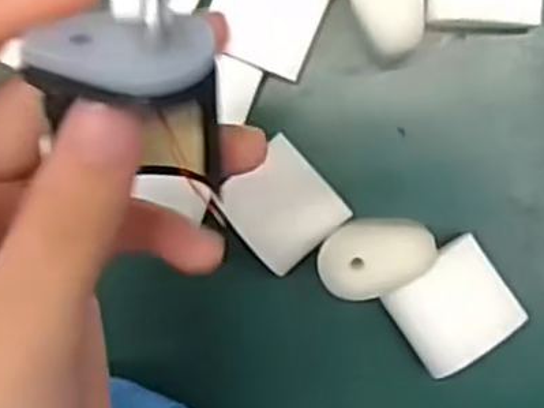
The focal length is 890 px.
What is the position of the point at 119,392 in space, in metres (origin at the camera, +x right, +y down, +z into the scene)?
(-0.048, 0.059, 0.278)

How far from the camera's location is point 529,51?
30.6 cm

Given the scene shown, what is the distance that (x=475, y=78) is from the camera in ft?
1.012

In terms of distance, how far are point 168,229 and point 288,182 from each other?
11.1cm

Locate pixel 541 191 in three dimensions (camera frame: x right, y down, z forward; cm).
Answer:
(9.1, -0.4, 31.0)

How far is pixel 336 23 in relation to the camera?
30.4cm

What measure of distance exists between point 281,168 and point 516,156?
0.262ft

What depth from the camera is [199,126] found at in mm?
180

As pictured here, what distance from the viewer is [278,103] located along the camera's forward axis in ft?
1.001

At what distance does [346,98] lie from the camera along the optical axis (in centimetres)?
30.9

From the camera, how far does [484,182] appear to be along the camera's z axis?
0.312 meters

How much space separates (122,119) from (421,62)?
0.169 meters

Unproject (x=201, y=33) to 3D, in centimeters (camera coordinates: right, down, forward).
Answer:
(-1.3, -3.1, 15.9)

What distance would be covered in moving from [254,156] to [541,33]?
156mm

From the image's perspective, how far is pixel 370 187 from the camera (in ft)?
1.024

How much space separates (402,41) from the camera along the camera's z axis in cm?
28.0

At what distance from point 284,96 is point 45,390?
0.159 meters
